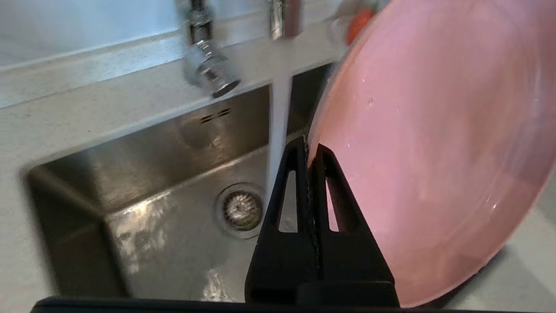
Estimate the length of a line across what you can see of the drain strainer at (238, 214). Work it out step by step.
Physical size ≈ 11.6 cm
Endpoints: (238, 183), (238, 237)
Size in the image = 237 - 183 = 54 px
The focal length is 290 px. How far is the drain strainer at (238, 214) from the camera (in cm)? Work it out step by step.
Depth = focal length · physical size / size in the image = 290 · 11.6 / 54 = 62.3 cm
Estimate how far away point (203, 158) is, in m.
0.57
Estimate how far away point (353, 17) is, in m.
0.57
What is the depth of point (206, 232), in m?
0.57
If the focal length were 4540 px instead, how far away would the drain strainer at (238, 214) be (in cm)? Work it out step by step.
Depth = focal length · physical size / size in the image = 4540 · 11.6 / 54 = 975.3 cm
